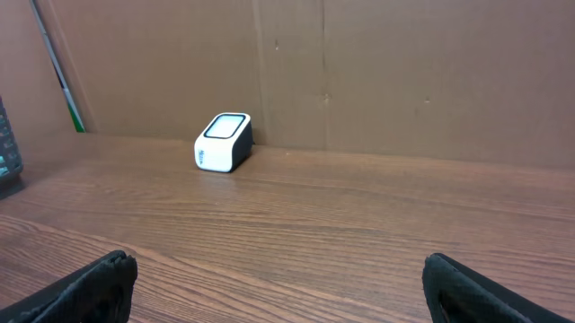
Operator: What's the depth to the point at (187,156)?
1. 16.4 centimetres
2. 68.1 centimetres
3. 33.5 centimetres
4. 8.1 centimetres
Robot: 2.
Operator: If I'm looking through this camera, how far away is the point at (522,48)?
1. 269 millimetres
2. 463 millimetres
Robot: 2.
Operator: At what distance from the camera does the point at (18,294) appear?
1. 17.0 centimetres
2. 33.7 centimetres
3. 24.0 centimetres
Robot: 2.
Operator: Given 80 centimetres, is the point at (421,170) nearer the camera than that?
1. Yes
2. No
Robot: 1.
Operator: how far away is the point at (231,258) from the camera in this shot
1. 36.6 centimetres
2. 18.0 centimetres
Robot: 1.
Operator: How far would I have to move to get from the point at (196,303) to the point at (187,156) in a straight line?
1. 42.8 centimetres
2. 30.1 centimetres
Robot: 1.
